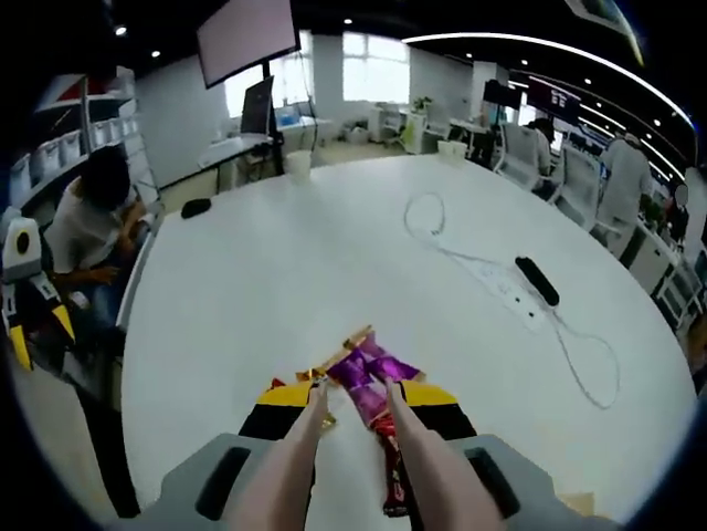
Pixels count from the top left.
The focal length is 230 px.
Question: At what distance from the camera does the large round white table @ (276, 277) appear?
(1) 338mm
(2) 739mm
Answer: 1

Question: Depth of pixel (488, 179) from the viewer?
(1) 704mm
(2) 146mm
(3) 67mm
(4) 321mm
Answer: 1

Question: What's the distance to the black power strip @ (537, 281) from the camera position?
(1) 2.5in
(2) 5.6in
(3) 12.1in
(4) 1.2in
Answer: 3

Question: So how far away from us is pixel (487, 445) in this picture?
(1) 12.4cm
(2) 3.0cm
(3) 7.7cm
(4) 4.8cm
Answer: 4

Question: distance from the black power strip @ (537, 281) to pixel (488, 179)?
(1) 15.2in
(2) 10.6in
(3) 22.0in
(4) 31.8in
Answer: 3

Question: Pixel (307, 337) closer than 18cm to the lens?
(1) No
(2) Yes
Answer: 1

